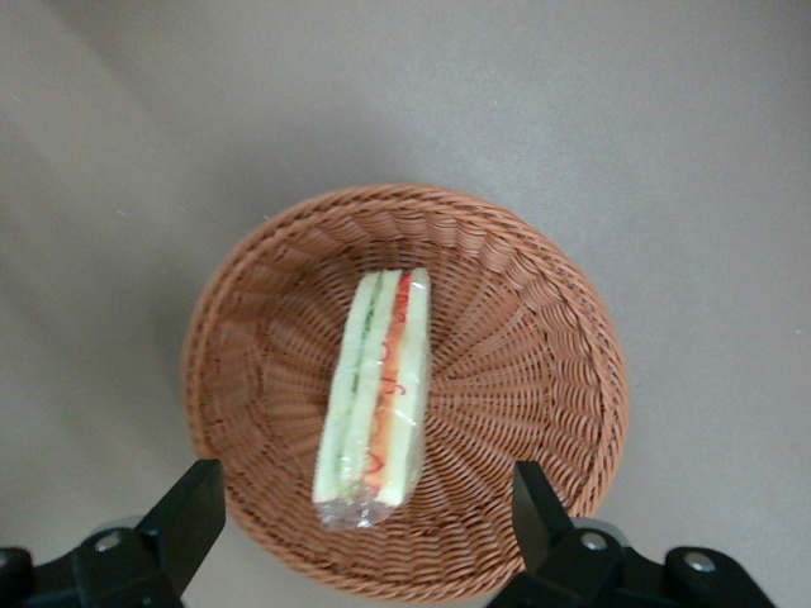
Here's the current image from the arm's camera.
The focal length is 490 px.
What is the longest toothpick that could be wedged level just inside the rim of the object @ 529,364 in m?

0.276

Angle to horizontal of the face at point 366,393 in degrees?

45

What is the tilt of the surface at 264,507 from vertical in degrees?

35

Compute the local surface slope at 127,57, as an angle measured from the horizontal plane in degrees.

0

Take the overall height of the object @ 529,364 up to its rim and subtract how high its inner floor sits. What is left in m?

0.044

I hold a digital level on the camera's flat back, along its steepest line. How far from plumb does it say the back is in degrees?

77

